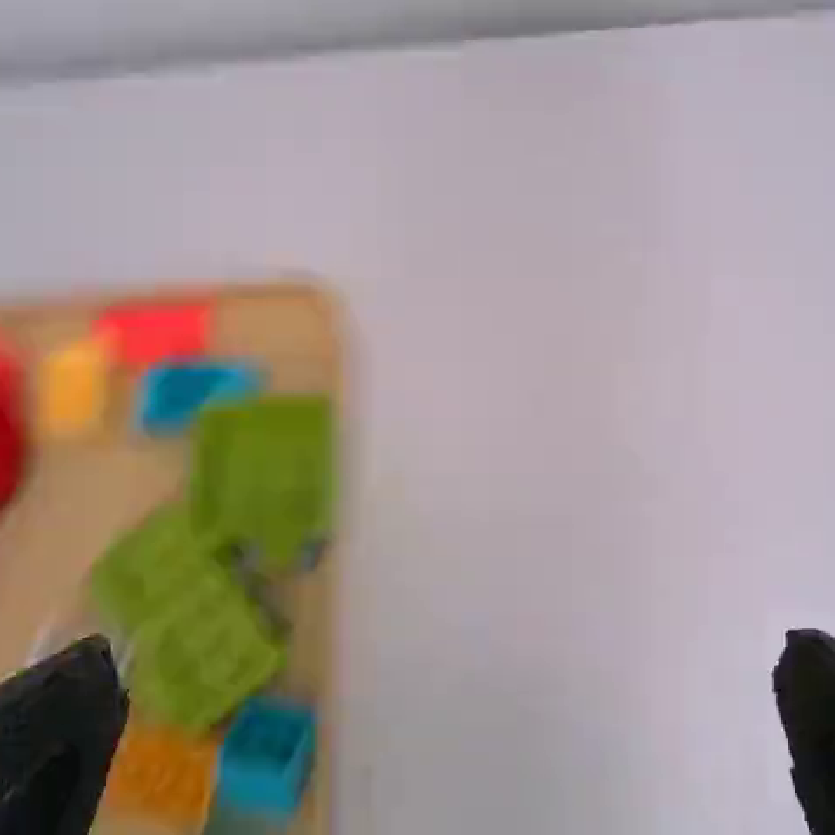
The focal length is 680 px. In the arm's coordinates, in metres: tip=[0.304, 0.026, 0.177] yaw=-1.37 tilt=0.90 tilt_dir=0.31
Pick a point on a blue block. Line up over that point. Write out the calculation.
Blue block: pixel (268, 759)
Going straight down, the gripper lands at: (518, 718)
Gap right in the picture ≈ -0.100 m
Gap up in the picture ≈ -0.015 m
Picture right, in the arm's axes = (cos(yaw), sin(yaw)) = (cos(-1.37), sin(-1.37)) = (0.199, -0.980)
Picture up, in the arm's axes = (-sin(yaw), cos(yaw)) = (0.980, 0.199)
Move = gap right · picture right + gap up · picture up = -0.100 · (0.199, -0.980) + (-0.015) · (0.980, 0.199) = (-0.035, 0.095) m
Target = tip + move = (0.304, 0.026) + (-0.035, 0.095) = (0.269, 0.121) m
Distance to move = √((-0.035)² + 0.095²) = 0.101 m
Lined up to begin with (within 0.02 m)? 0.101 ≥ 0.02, so no
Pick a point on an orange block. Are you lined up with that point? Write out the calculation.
Orange block: pixel (159, 773)
Going straight down, the gripper lands at: (518, 718)
Gap right in the picture ≈ -0.145 m
Gap up in the picture ≈ -0.021 m
Picture right, in the arm's axes = (cos(yaw), sin(yaw)) = (cos(-1.37), sin(-1.37)) = (0.199, -0.980)
Picture up, in the arm's axes = (-sin(yaw), cos(yaw)) = (0.980, 0.199)
Move = gap right · picture right + gap up · picture up = -0.145 · (0.199, -0.980) + (-0.021) · (0.980, 0.199) = (-0.049, 0.138) m
Target = tip + move = (0.304, 0.026) + (-0.049, 0.138) = (0.255, 0.164) m
Distance to move = √((-0.049)² + 0.138²) = 0.146 m
Lined up (within 0.02 m)? 0.146 ≥ 0.02, so no
